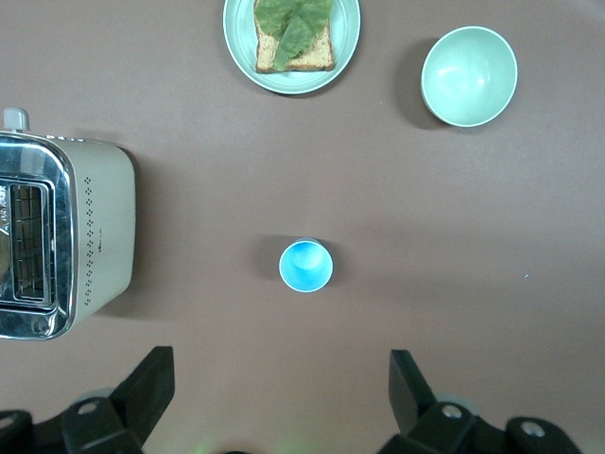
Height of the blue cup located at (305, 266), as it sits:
5.9 centimetres
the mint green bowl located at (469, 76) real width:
13.4 centimetres
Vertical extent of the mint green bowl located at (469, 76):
4.2 centimetres
